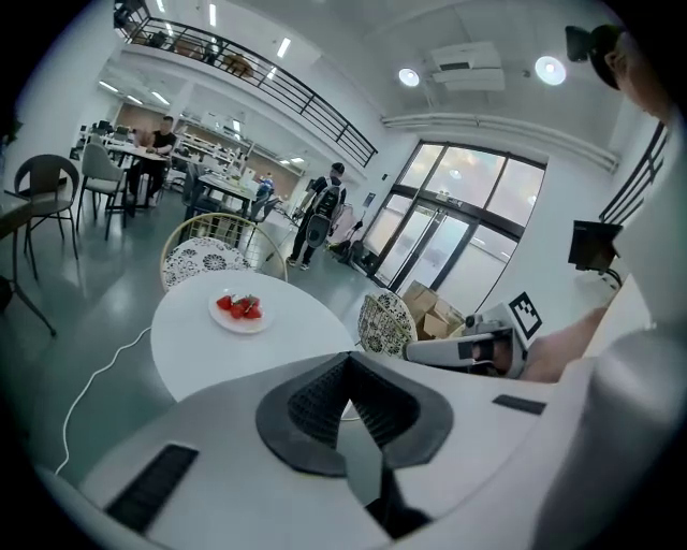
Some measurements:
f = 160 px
I'd like the distance from the camera to pixel (253, 205). Use m. Leave out the unit.
=> 1.54
How far away does pixel (348, 186) sit from the point where this was shot? Use m. Leave out the unit.
=> 5.13
How far is pixel (371, 126) from where the picture was taken? Use m. Leave out the unit.
=> 4.07
2.1m — is pixel (453, 249) closer than that to the camera? (Y/N)
=> N
Pixel (367, 252) is how far from the camera? Use m. Leave out the unit.
=> 4.58
Which of pixel (237, 332) or pixel (248, 163) is the shorter distance from the camera?
=> pixel (237, 332)
